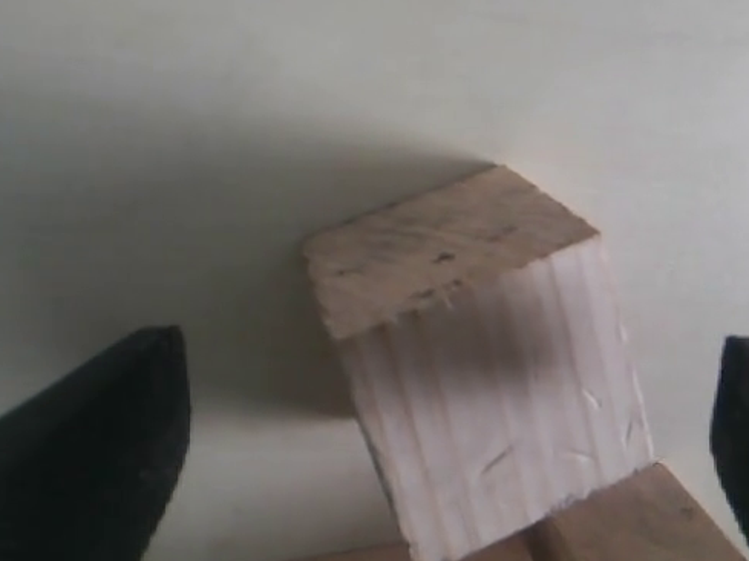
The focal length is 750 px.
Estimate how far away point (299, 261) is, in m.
0.165
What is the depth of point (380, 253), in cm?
14.7
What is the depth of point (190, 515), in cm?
17.4
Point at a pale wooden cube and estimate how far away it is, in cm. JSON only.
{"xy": [467, 301], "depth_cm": 12.6}
